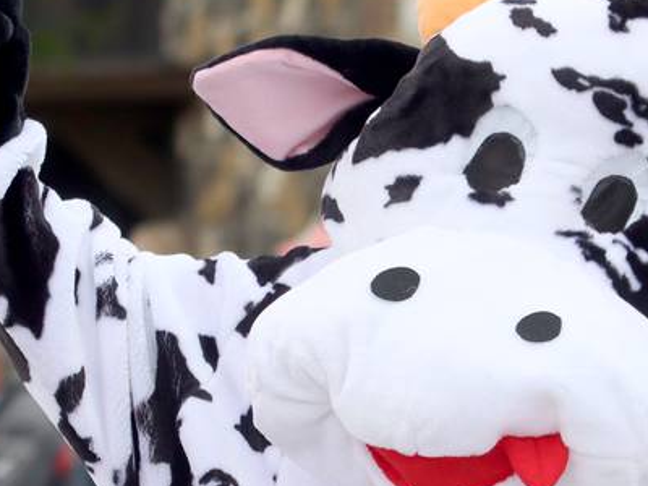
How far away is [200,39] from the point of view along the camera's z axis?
3614cm

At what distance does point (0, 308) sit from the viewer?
224 inches

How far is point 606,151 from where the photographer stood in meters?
5.65

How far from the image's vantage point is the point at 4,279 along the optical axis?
5667mm

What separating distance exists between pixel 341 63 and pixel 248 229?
2949 centimetres

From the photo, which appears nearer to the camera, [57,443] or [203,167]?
[57,443]

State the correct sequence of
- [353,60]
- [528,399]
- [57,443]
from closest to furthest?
[528,399] < [353,60] < [57,443]

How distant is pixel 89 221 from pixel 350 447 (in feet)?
2.50

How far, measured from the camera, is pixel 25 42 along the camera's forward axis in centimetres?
570

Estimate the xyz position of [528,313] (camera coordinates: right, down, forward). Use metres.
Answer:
(0.20, 0.07, 5.13)

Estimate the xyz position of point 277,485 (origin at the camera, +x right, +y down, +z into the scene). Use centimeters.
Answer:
(-5, 27, 579)

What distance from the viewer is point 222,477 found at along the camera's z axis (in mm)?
5868

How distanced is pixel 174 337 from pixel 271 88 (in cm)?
37

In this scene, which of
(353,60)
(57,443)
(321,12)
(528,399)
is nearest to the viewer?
(528,399)

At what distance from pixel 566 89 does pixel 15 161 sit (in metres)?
0.61

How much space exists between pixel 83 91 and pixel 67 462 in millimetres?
20660

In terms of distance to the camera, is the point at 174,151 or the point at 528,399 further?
the point at 174,151

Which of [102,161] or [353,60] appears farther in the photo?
[102,161]

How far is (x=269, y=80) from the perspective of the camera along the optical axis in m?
6.14

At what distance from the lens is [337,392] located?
516 cm

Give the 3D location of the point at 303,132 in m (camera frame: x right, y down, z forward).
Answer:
(-0.02, -0.13, 6.16)

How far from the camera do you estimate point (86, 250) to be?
5.88 m

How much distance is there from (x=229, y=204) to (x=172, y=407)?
1172 inches
